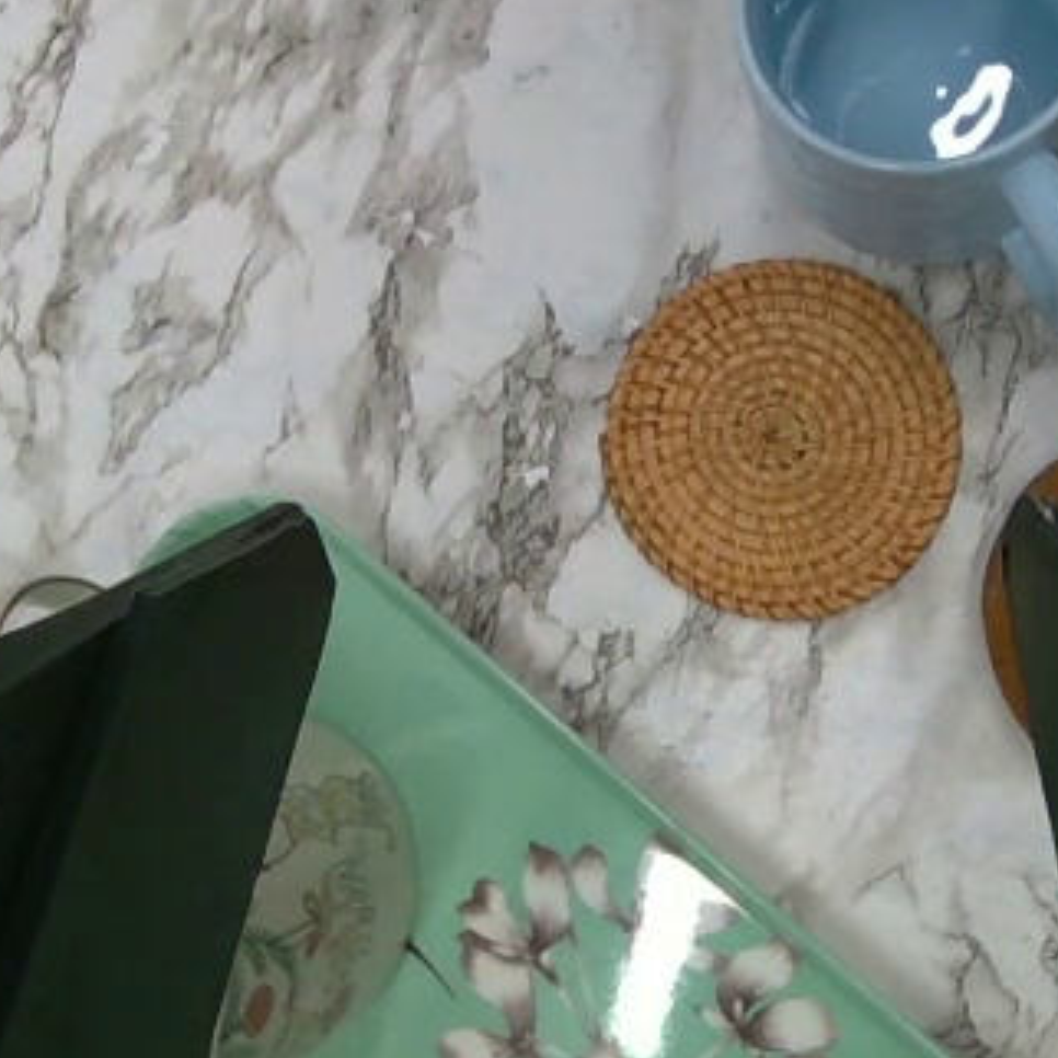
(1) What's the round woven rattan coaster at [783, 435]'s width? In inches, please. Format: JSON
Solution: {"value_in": 4.2}
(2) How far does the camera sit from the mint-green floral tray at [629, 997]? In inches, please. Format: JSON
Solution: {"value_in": 14.8}
